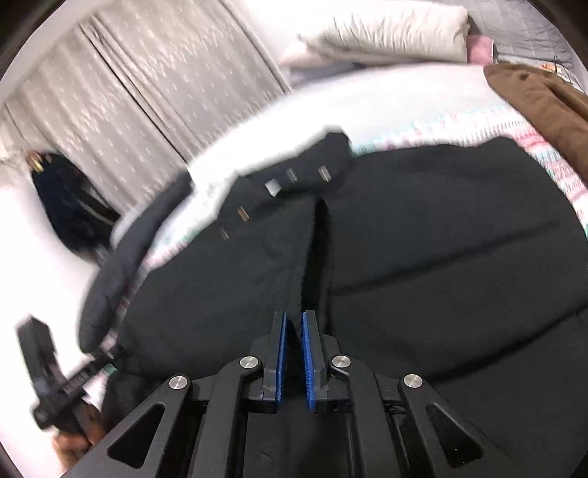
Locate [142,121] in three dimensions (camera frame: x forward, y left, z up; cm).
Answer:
(148.6, 128.0, 102.4)

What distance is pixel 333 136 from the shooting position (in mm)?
353

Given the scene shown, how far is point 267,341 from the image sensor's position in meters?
0.089

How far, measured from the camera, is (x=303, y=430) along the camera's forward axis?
0.118 metres

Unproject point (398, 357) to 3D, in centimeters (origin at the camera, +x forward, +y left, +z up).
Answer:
(11.4, -6.2, -6.9)

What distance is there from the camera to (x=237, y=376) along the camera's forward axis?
6.6cm

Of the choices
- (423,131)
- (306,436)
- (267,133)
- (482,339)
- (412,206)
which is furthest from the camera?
(267,133)

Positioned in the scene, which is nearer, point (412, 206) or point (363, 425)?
point (363, 425)

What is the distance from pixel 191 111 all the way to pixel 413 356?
7.339 feet

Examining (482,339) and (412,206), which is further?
(412,206)

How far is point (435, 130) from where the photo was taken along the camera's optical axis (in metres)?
0.309

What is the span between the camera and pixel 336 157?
304mm

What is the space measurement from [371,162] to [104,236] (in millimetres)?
2086

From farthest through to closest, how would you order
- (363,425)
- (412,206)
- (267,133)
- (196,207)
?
(267,133)
(196,207)
(412,206)
(363,425)

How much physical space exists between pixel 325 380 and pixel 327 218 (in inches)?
6.43

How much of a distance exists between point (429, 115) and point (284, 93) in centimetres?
225.2

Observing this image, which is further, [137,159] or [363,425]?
[137,159]

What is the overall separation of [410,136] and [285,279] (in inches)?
12.84

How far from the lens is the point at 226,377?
65mm

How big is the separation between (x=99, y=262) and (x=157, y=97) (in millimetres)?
1518

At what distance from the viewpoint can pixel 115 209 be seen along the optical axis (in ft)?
5.183

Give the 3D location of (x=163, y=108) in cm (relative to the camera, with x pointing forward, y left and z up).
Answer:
(154.6, 112.2, 115.2)

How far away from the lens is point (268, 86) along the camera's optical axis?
2.022 m
